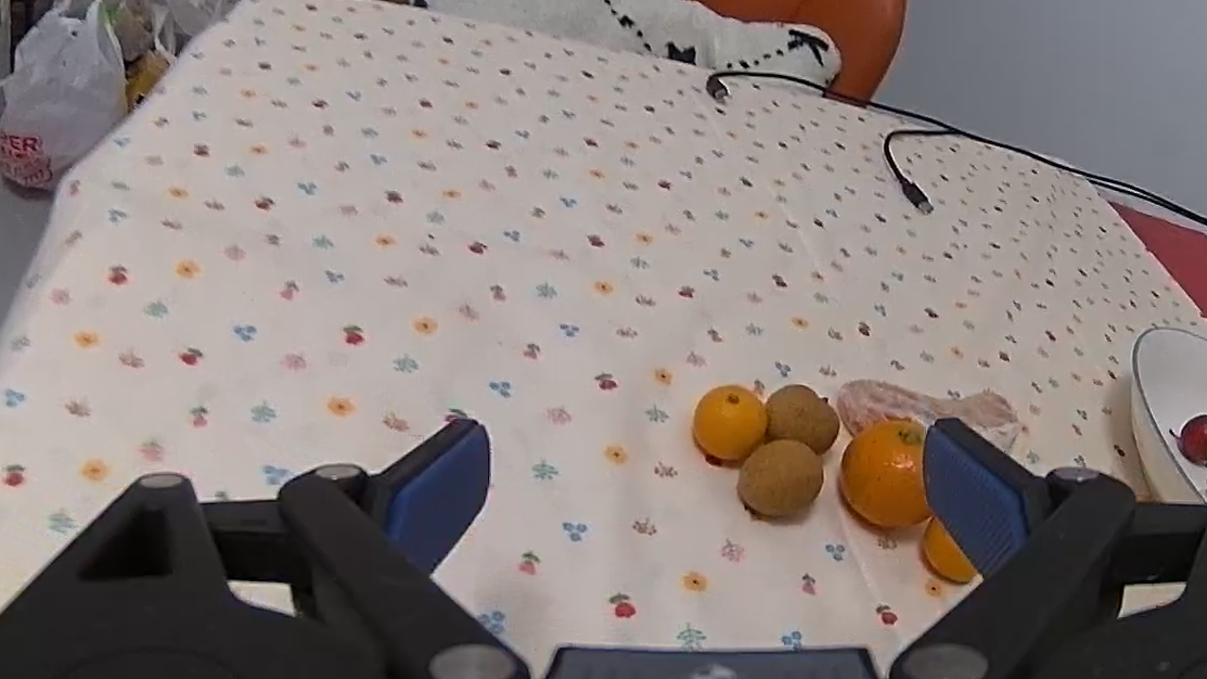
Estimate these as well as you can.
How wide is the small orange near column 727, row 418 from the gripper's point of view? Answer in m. In reality, the small orange near column 727, row 418 is 0.025 metres wide.
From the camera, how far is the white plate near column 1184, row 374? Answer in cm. From where the picture was taken, the white plate near column 1184, row 374 is about 40.9 centimetres away.
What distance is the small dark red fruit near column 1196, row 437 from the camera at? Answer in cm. Seen from the camera, the small dark red fruit near column 1196, row 437 lies at a depth of 36.5 centimetres.
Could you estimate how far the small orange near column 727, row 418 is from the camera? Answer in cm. The distance between the lens and the small orange near column 727, row 418 is 26.2 centimetres.
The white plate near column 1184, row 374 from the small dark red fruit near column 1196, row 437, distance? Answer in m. The small dark red fruit near column 1196, row 437 lies at a distance from the white plate near column 1184, row 374 of about 0.055 metres.
